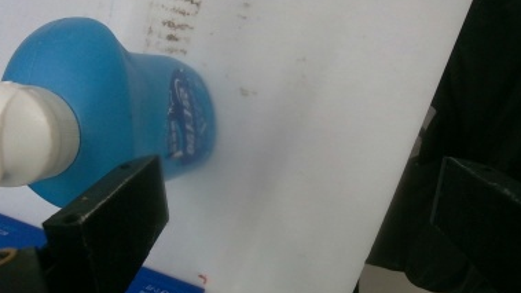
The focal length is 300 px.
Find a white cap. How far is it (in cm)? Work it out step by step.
Pixel: (28, 121)
Edge pixels: (28, 85), (28, 183)
Size in pixels = 183 - 85 = 98 px
Real size: about 3.1 cm
Depth = focal length * real size / size in pixels = 300 * 3.1 / 98 = 9.5 cm
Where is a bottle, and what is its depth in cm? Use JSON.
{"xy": [92, 106], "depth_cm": 11.0}
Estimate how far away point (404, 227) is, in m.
0.390
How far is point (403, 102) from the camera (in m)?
0.265
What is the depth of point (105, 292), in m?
0.068
